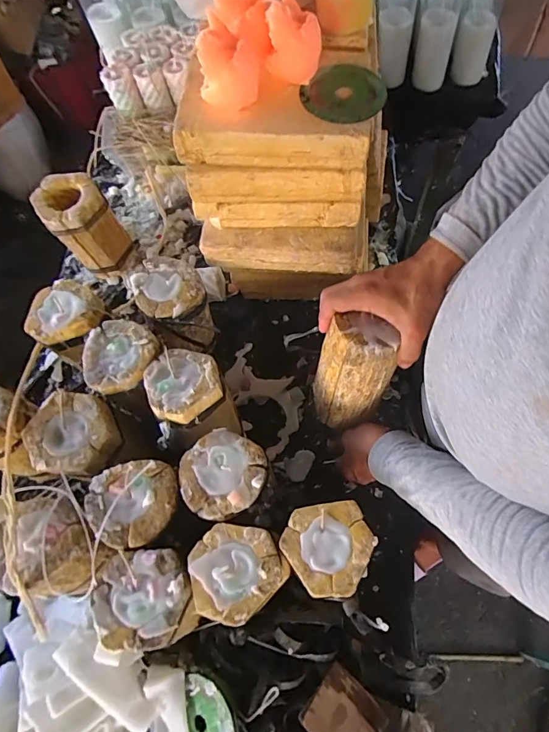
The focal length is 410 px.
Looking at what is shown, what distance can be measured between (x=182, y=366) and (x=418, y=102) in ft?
2.716

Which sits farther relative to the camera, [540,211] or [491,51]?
[491,51]

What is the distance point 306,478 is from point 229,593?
0.211 metres

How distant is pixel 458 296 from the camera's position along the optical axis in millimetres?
317

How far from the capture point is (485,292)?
10.96 inches

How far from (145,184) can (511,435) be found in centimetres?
78.1

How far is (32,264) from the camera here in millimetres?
1811

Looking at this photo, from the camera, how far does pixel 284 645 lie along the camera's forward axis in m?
0.448

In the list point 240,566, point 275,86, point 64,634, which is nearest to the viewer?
point 240,566

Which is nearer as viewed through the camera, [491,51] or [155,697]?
[155,697]

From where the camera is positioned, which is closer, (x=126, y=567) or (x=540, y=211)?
(x=540, y=211)

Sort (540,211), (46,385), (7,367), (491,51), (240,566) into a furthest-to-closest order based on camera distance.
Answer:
(7,367) > (491,51) > (46,385) > (240,566) > (540,211)

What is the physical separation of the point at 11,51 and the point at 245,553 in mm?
1992

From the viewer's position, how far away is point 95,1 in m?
0.846

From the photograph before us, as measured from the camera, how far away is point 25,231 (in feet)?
5.881

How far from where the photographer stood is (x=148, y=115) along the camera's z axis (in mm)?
815

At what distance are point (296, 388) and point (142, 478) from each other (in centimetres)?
26.6

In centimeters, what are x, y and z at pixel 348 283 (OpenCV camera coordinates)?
(8.5, -8.9, 44.2)

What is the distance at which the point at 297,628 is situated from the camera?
1.537 ft

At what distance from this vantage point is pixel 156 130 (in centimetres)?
78.3

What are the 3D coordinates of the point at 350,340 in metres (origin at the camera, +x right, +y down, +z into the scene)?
(0.085, -0.026, 0.429)

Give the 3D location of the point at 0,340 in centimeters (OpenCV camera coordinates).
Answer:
(-103.1, -9.0, 173.8)

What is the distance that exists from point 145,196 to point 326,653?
2.590 ft
